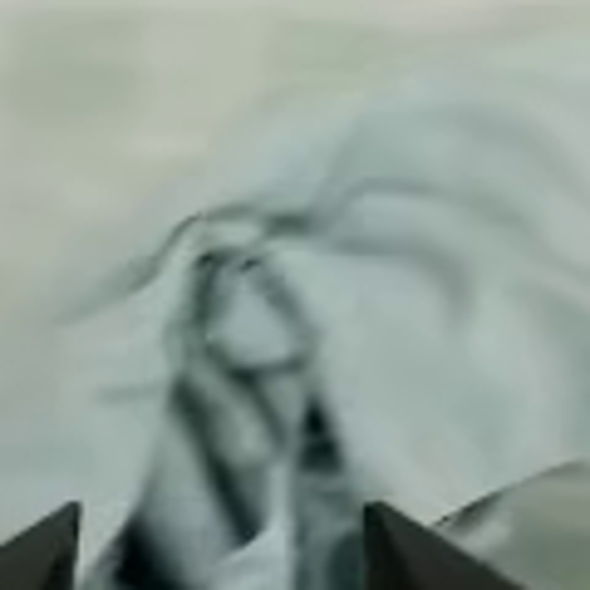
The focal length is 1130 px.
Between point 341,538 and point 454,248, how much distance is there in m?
0.102

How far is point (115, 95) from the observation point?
36.0cm

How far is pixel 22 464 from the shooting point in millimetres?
325

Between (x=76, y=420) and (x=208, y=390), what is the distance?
0.040 meters

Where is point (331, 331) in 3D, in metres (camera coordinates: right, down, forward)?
(0.011, 0.011, 0.349)

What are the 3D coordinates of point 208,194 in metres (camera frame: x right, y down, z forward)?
(-0.027, -0.032, 0.358)

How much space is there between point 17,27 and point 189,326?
4.42 inches

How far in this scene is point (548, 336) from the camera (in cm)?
36.9

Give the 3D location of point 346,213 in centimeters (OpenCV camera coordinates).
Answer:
(1.7, -2.6, 36.8)

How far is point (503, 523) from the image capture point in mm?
355

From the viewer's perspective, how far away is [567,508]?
1.187ft

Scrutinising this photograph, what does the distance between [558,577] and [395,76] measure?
17.2 cm

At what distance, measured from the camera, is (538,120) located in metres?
0.390

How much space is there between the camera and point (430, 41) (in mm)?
391

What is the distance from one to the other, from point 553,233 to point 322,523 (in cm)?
12.7

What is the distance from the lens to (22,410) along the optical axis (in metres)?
0.329

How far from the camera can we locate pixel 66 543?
0.571 feet
